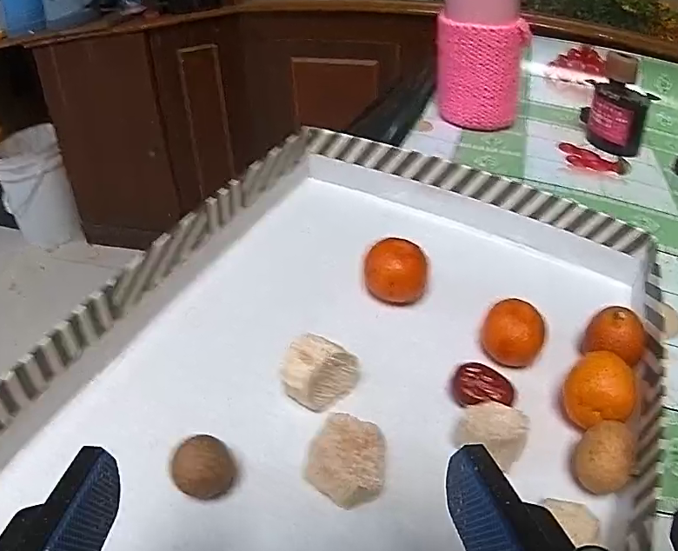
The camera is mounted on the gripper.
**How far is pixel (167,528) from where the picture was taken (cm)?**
16.4 centimeters

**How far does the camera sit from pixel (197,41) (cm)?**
126.6 centimeters

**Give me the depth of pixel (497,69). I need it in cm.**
42.9 centimeters

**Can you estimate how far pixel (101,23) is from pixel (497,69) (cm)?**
119.4 centimeters

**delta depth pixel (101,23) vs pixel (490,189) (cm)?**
91.0 centimeters

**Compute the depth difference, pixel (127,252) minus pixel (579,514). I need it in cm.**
149.6 centimeters

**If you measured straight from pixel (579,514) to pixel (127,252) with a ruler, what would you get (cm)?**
168.7 centimeters

